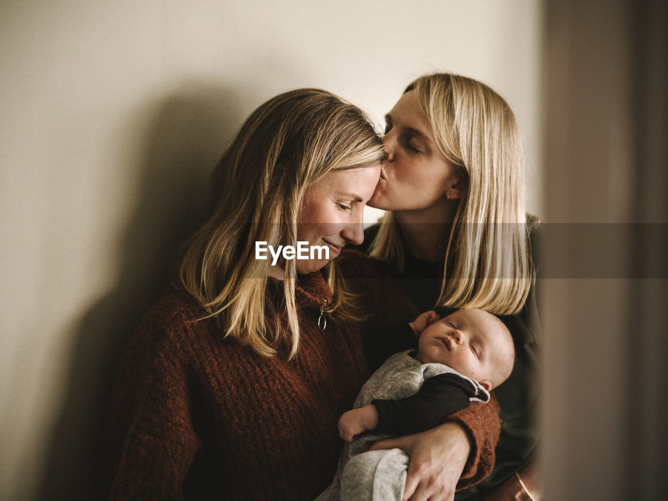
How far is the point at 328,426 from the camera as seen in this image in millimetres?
840

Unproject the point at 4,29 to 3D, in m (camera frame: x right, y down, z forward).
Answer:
(-0.48, -0.32, 0.67)

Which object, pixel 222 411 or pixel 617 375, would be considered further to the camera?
pixel 617 375

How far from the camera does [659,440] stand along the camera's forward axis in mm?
903

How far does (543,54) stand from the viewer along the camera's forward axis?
1.36m

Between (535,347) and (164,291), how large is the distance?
88 cm

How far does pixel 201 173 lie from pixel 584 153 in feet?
2.85

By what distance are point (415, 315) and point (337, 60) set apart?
0.70 meters

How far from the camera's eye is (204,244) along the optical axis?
2.77 feet

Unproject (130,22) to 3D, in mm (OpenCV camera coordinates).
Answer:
(-364, -409, 818)

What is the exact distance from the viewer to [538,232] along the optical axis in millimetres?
1184

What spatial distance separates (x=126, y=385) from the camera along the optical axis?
76 cm

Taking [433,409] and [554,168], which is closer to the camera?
[433,409]

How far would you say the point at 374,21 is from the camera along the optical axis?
127cm

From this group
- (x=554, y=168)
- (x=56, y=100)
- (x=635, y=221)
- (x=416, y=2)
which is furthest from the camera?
(x=416, y=2)

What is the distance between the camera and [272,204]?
833 mm

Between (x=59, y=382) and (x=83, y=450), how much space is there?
15 cm

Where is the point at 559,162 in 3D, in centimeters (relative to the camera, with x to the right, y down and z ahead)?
(54, -21, 106)

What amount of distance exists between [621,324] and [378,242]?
2.01 feet

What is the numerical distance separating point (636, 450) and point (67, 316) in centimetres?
113

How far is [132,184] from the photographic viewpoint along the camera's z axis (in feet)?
2.78

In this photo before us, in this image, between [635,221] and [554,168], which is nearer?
[635,221]

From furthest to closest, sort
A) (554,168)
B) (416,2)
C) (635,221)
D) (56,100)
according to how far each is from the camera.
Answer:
(416,2), (554,168), (635,221), (56,100)
